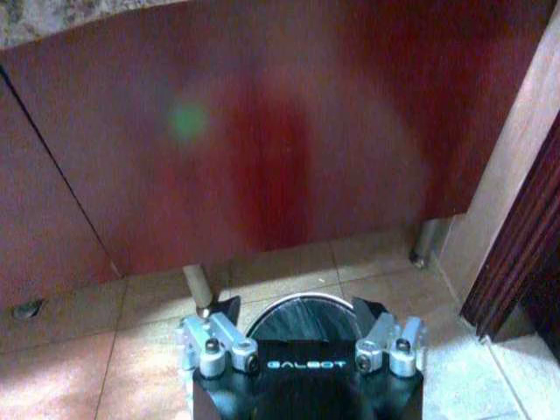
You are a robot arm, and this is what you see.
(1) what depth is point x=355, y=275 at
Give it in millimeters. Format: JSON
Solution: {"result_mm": 772}
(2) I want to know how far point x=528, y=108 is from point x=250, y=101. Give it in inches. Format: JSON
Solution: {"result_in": 17.7}
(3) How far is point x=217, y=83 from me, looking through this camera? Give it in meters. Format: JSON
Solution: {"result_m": 0.396}
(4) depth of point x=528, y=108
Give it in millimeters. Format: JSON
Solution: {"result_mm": 462}
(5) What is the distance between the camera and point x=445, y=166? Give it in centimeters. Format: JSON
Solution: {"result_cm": 54.2}
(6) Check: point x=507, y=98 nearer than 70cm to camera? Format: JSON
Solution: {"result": true}
